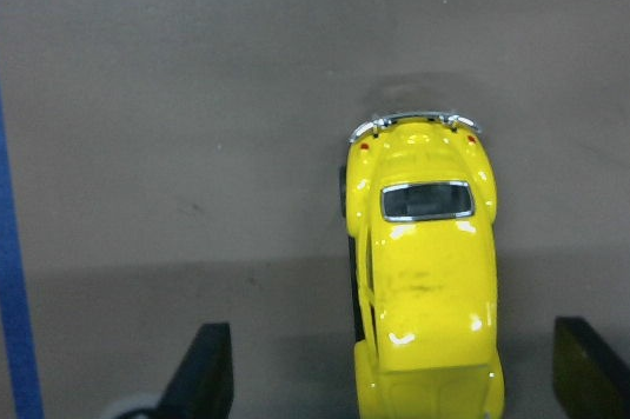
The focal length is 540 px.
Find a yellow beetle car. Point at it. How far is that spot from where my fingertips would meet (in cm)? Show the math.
Where the fingertips would meet: pixel (390, 337), depth ≈ 16.0 cm
Yellow beetle car: pixel (418, 180), depth ≈ 15.5 cm
Ahead = object depth - fingertip depth = 15.5 - 16.0 = -0.5 cm
Right of the fingertips ≈ 0.8 cm
Down from the fingertips ≈ -4.6 cm
Straight-line distance = sqrt(ahead^2 + right^2 + down^2) = sqrt((-0.5)^2 + 0.8^2 + (-4.6)^2) = 4.7 cm
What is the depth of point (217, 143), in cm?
18.4
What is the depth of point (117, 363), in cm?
19.4
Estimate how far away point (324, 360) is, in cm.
19.4
